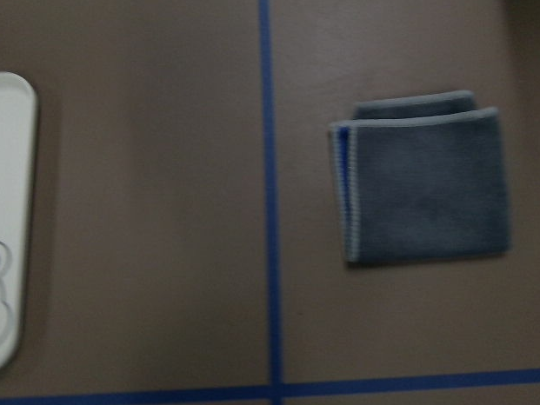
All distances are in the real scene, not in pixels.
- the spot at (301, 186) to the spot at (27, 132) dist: 251 mm
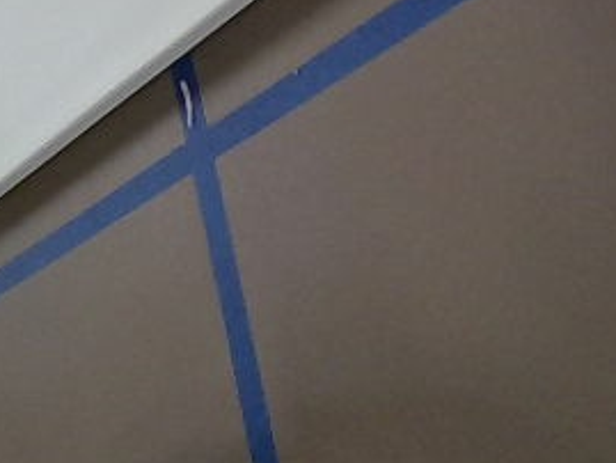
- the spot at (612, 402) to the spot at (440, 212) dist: 58 mm
